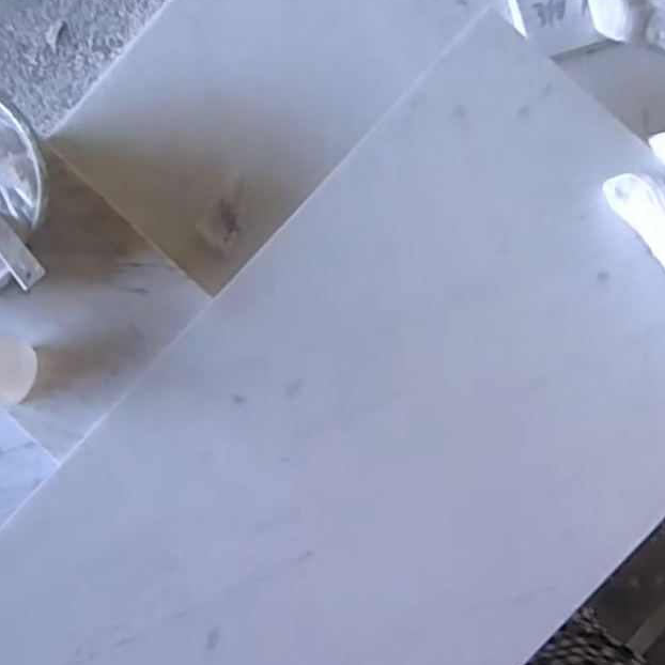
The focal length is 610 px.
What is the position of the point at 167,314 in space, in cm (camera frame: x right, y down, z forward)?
(-11.1, -0.8, 40.9)

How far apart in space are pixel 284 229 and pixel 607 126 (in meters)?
0.21

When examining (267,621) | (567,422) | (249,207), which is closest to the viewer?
(267,621)

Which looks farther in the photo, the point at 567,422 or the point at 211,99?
the point at 211,99

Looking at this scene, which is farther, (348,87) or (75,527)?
(348,87)

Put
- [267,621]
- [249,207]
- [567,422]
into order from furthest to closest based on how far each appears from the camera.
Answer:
1. [249,207]
2. [567,422]
3. [267,621]

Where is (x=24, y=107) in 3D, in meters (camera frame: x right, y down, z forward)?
(-0.256, -0.177, 0.531)

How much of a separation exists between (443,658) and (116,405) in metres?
0.27

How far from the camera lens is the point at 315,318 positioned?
0.40 meters

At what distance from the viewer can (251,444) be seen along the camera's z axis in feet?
1.26

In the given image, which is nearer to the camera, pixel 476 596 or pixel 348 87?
pixel 476 596

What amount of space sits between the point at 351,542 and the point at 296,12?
0.41 m

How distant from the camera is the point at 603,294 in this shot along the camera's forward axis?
16.84 inches

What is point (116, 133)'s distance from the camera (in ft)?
1.60

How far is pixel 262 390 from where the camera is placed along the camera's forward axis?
1.286ft

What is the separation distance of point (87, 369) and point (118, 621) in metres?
0.17

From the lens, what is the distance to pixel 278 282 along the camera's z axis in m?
0.41

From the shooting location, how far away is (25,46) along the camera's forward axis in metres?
0.54

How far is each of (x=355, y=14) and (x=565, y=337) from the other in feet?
1.01

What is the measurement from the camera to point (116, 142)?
483 millimetres

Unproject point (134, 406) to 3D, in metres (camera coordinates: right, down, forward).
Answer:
(-0.131, 0.051, 0.389)

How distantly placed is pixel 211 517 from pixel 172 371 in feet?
0.33

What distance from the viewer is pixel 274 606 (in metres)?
0.36
